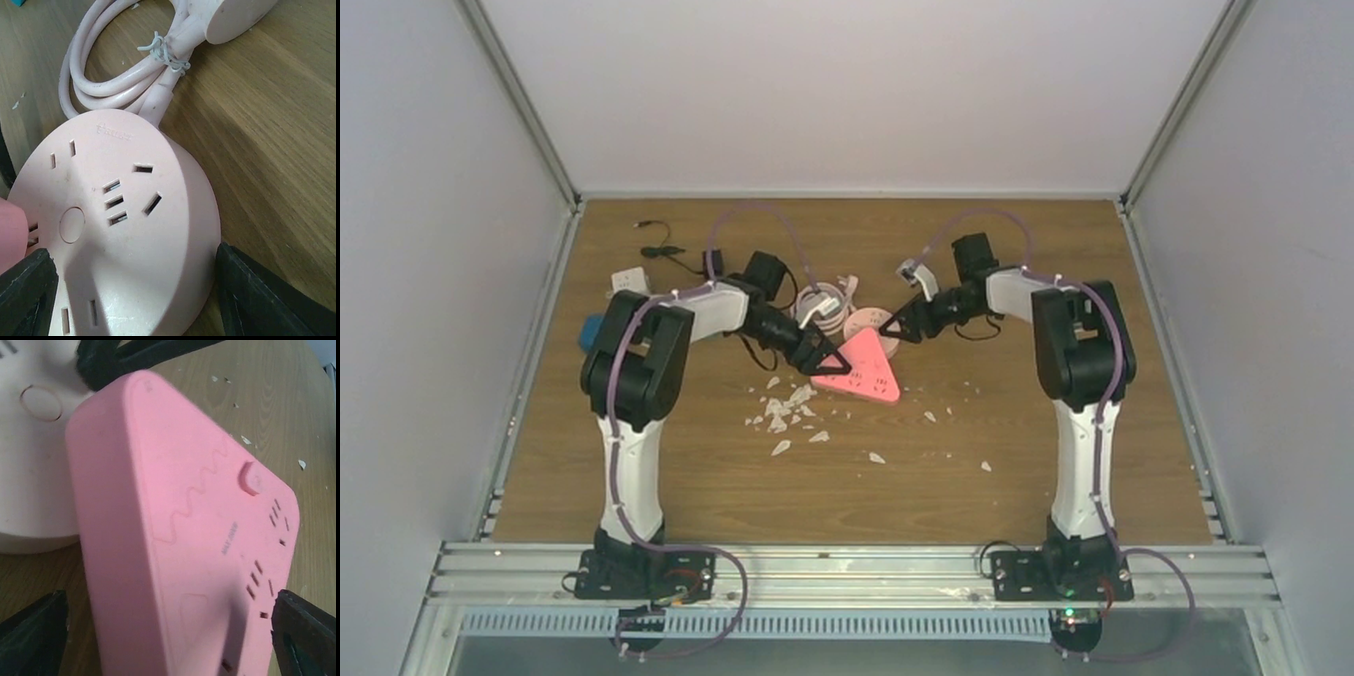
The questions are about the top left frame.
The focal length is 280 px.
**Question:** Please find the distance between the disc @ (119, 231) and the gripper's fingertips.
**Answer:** ~1.4 centimetres

